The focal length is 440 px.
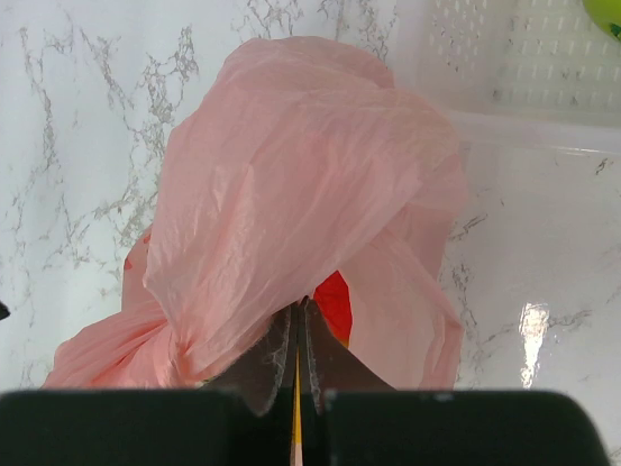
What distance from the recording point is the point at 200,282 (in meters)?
0.115

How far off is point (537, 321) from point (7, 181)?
576 mm

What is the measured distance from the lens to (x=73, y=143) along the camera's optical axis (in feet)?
1.558

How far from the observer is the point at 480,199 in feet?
1.039

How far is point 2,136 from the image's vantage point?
52.2 cm

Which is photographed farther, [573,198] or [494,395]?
[573,198]

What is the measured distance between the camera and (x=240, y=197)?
0.368ft

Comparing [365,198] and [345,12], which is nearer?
[365,198]

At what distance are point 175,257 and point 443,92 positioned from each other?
0.272m

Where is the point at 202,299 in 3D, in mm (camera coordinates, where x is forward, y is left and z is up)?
(115, 29, -18)

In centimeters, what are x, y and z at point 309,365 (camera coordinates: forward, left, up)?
(9.0, 0.0, -2.7)

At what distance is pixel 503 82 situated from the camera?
312mm

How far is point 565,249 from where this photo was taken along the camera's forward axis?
29.6 centimetres

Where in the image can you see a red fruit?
[331,303]

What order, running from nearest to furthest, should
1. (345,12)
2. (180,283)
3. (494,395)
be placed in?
(494,395), (180,283), (345,12)

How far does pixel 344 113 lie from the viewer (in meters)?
0.126

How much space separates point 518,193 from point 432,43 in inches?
5.03

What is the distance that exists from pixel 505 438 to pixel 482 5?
35.4cm
